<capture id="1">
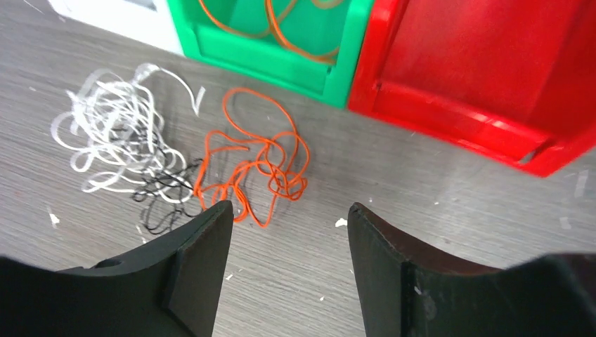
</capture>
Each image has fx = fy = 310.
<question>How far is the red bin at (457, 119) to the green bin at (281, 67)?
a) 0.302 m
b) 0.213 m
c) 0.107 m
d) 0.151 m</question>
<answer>c) 0.107 m</answer>
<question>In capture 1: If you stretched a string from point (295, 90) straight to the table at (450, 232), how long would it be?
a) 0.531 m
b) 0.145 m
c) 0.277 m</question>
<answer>b) 0.145 m</answer>
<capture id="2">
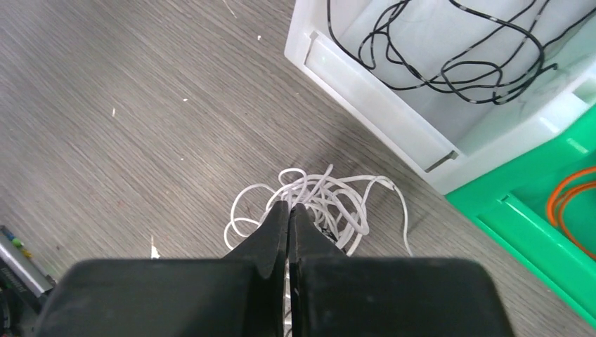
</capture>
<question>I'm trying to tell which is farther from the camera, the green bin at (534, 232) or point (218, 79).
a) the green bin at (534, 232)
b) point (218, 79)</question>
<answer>b) point (218, 79)</answer>
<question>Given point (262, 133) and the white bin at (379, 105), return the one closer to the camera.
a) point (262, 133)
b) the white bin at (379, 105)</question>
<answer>b) the white bin at (379, 105)</answer>
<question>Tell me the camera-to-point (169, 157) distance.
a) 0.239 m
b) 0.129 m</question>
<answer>a) 0.239 m</answer>
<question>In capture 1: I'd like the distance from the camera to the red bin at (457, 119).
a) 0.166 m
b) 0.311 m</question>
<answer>a) 0.166 m</answer>
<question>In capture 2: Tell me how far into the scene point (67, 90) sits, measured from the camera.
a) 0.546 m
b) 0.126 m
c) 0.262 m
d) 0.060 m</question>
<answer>c) 0.262 m</answer>
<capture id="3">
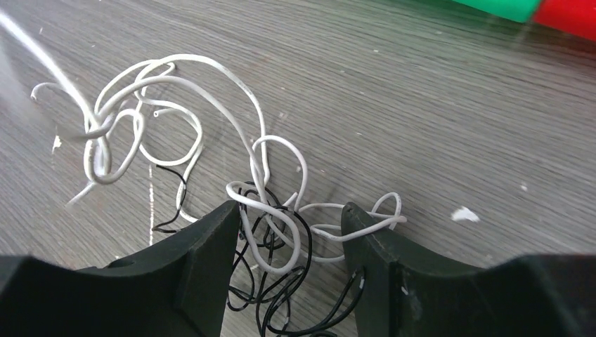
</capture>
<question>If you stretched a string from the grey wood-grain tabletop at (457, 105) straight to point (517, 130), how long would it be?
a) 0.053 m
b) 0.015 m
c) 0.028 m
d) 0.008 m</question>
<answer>c) 0.028 m</answer>
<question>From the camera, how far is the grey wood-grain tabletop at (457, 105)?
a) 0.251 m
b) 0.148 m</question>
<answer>b) 0.148 m</answer>
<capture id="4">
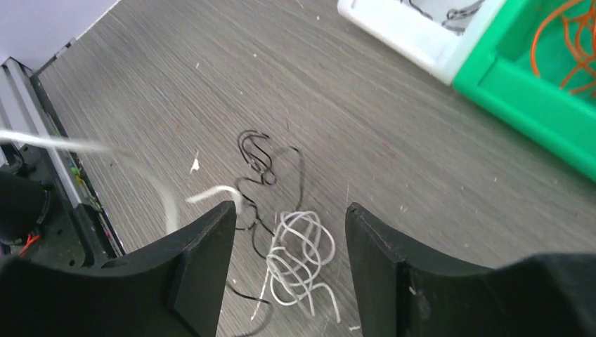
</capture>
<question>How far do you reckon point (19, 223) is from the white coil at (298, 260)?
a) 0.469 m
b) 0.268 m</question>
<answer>b) 0.268 m</answer>
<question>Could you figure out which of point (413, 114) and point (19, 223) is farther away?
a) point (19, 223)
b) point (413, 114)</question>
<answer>a) point (19, 223)</answer>
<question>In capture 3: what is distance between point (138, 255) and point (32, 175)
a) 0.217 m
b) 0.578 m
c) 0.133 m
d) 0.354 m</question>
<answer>a) 0.217 m</answer>
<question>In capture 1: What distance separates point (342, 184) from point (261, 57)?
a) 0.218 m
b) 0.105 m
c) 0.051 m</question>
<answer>b) 0.105 m</answer>
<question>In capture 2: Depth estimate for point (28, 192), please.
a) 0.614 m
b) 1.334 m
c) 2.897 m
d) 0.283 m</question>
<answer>d) 0.283 m</answer>
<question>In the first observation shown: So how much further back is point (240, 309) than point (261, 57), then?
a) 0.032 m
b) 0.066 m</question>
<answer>b) 0.066 m</answer>
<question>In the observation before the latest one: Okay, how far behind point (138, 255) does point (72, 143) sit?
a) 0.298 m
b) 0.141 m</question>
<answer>b) 0.141 m</answer>
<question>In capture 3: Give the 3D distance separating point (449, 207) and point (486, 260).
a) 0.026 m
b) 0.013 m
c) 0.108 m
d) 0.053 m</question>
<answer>a) 0.026 m</answer>
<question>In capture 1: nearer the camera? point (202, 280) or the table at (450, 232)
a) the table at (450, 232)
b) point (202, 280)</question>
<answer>b) point (202, 280)</answer>
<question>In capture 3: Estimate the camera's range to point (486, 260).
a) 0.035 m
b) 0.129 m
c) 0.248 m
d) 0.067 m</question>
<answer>b) 0.129 m</answer>
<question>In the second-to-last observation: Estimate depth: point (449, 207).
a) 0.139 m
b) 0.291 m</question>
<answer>a) 0.139 m</answer>
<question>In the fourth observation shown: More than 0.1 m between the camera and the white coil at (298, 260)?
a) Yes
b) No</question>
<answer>a) Yes</answer>
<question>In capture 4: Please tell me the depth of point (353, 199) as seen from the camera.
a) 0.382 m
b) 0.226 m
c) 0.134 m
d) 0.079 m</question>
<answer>b) 0.226 m</answer>
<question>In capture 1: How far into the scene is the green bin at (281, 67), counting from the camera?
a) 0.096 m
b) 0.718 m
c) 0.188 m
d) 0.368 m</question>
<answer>c) 0.188 m</answer>
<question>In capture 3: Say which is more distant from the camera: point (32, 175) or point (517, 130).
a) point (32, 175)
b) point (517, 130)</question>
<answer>a) point (32, 175)</answer>
